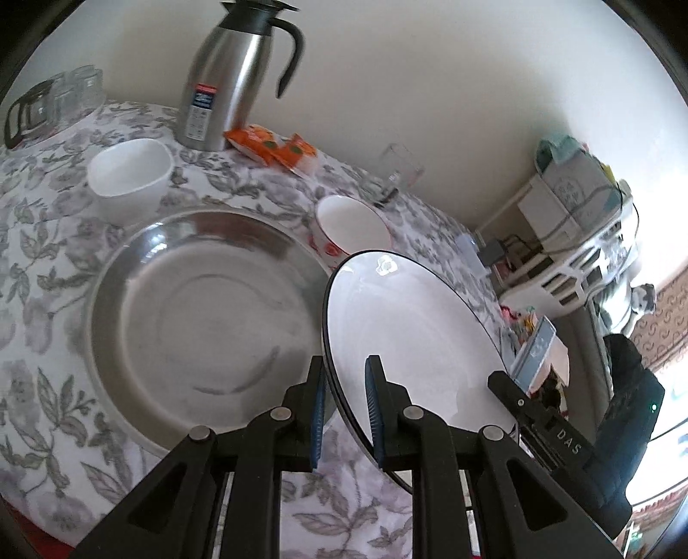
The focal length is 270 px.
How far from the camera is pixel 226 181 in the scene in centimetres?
33.1

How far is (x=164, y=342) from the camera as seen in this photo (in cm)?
18.1

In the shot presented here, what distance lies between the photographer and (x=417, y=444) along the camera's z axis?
6.7 centimetres

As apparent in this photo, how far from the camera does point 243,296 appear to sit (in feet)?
0.789

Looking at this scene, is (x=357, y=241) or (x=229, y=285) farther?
(x=357, y=241)

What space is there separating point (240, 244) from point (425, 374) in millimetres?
212

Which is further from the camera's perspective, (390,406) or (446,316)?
(446,316)

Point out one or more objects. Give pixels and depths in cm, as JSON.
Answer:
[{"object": "steel plate", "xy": [207, 318], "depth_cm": 21.2}, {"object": "white plate", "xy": [413, 340], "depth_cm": 18.3}]

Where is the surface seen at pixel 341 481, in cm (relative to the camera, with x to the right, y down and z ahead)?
(-0.2, 18.5, 21.6)

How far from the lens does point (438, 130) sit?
0.498 metres

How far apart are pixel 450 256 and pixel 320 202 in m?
0.356

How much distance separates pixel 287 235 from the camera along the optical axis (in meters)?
0.260

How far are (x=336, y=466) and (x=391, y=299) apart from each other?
176 millimetres

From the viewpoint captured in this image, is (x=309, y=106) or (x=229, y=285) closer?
(x=229, y=285)

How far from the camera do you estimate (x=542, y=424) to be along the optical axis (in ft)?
0.380

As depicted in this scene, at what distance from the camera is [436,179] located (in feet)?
1.995

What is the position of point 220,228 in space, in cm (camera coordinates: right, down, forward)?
(-12.2, -6.8, 23.8)

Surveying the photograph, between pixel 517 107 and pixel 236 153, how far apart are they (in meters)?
0.645
